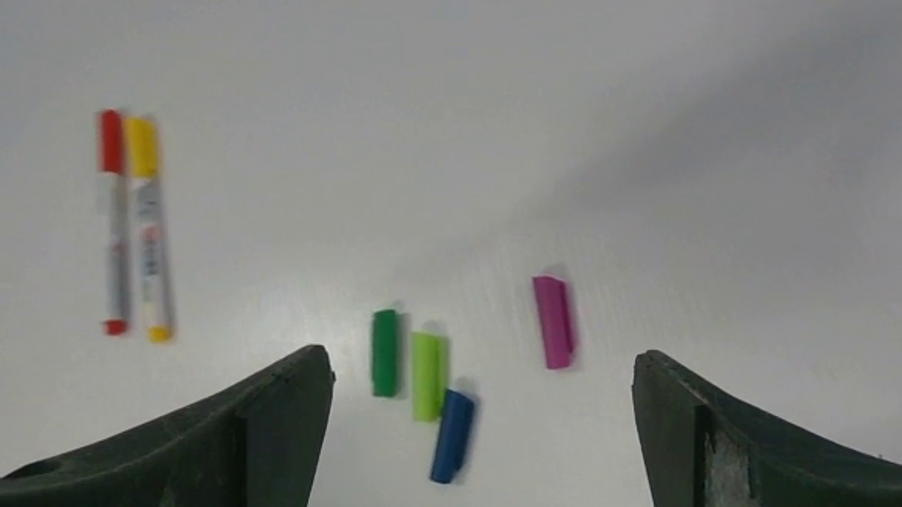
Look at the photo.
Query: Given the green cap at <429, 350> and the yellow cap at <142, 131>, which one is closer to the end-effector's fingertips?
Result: green cap
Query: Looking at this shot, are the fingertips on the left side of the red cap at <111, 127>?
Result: no
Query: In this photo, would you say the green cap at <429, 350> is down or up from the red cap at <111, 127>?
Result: down
